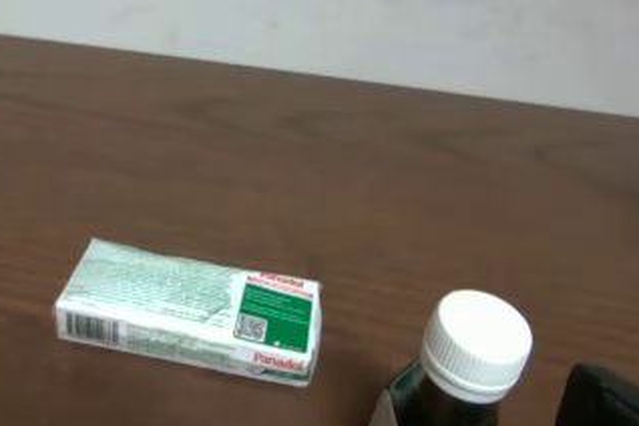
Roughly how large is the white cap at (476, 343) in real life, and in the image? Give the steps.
Real size ≈ 3.3 cm
Endpoints: (454, 394), (496, 298)
Size in the image = √((496 − 454)² + (394 − 298)²) = 105 px
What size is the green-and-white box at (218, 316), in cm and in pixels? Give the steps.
Real size ≈ 12.1 cm
Endpoints: (64, 288), (317, 335)
Size in the image = √((317 − 64)² + (335 − 288)²) = 257 px
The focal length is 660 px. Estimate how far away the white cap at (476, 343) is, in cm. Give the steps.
Distance = focal length × real size ÷ size in the image = 660 × 3.3 ÷ 105 = 20.7 cm
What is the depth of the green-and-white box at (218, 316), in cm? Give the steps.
Distance = focal length × real size ÷ size in the image = 660 × 12.1 ÷ 257 = 31.1 cm
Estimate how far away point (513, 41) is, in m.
0.597
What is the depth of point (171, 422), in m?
0.283
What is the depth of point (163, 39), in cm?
61.6
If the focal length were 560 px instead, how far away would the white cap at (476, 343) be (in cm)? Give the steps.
Distance = focal length × real size ÷ size in the image = 560 × 3.3 ÷ 105 = 17.6 cm
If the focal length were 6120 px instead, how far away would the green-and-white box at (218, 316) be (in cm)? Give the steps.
Distance = focal length × real size ÷ size in the image = 6120 × 12.1 ÷ 257 = 288.1 cm
